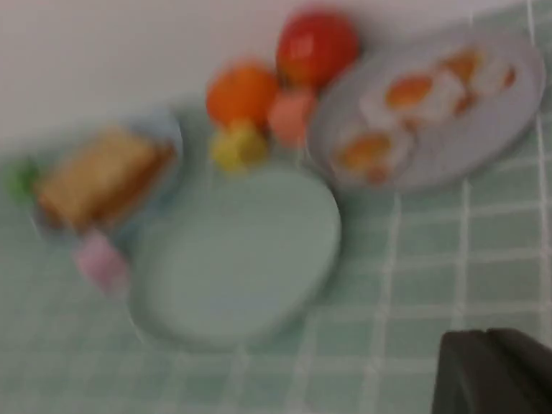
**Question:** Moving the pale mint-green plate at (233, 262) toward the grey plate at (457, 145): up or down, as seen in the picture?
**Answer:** Up.

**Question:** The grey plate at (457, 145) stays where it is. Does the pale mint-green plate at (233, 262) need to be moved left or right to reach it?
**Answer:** Right.

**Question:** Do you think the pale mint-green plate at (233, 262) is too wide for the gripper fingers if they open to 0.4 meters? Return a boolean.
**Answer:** False

